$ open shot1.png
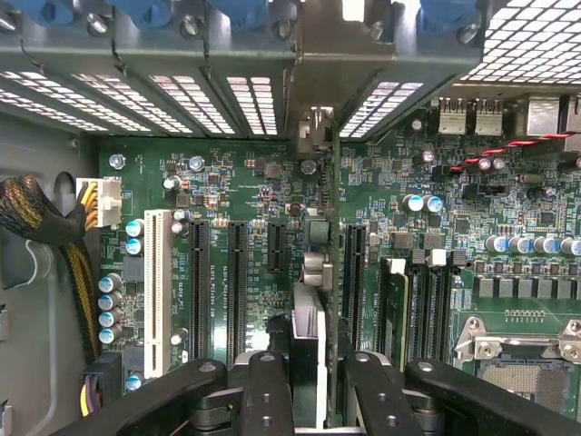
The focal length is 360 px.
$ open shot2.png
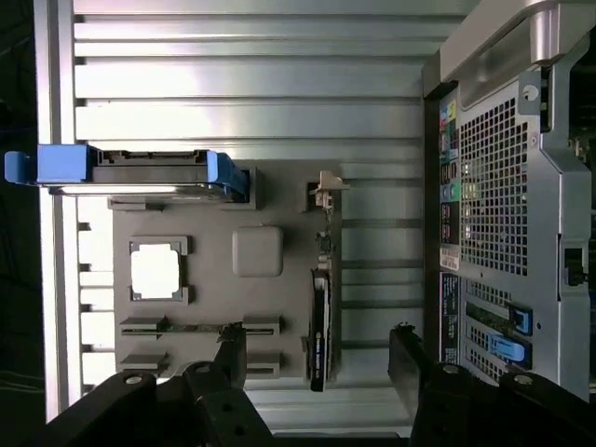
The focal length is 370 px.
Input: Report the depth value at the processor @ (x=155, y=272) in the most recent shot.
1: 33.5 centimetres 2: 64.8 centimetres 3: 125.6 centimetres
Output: 1
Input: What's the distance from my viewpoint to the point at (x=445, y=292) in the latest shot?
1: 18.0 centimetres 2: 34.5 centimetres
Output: 2
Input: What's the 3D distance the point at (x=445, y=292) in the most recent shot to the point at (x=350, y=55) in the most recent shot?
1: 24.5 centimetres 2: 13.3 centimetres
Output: 1
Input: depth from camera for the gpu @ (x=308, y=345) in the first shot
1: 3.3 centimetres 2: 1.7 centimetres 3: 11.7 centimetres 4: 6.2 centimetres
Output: 3
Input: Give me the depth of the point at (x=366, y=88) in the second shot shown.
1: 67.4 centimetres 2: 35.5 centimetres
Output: 2
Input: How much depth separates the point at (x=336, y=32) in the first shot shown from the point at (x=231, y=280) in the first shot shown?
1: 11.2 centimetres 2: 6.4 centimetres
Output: 1
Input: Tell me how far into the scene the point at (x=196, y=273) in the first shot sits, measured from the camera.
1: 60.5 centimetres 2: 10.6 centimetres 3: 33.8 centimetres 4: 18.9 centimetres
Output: 4
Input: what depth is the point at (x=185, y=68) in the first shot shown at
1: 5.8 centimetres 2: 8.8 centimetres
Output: 2
